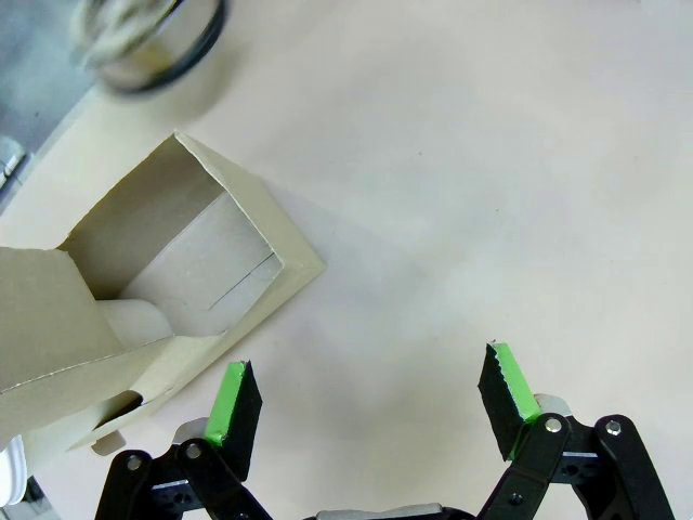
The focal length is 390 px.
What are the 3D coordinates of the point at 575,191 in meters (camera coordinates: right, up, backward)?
(0.148, 0.048, -0.221)

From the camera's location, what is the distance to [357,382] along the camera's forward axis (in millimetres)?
235

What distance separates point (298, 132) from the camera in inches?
9.82

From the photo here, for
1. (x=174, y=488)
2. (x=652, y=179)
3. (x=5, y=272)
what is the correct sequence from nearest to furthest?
(x=174, y=488), (x=5, y=272), (x=652, y=179)

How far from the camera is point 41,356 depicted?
0.100 m

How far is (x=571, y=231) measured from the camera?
0.221 meters

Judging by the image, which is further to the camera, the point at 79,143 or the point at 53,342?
the point at 79,143

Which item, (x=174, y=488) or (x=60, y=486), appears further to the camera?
(x=60, y=486)

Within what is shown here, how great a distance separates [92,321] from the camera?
0.150 meters

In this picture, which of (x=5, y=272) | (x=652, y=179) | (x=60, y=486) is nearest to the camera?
(x=5, y=272)

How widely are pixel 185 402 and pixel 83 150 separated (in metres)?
0.230

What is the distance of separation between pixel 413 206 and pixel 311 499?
20.6cm

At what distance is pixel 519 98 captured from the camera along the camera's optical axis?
0.229 metres

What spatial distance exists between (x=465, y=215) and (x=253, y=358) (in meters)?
0.161

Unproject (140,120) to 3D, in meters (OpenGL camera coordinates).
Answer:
(-0.165, 0.116, -0.270)

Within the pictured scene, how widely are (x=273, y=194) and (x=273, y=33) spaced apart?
0.426 ft

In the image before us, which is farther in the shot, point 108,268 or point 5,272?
point 108,268

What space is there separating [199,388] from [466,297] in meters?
0.186

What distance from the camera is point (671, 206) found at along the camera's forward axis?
0.684 ft

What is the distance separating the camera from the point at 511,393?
4.20 inches

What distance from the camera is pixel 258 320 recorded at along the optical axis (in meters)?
0.224

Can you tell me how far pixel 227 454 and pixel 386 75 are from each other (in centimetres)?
24.0

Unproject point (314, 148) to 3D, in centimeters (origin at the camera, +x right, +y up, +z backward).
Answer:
(-2.1, 7.6, -24.7)
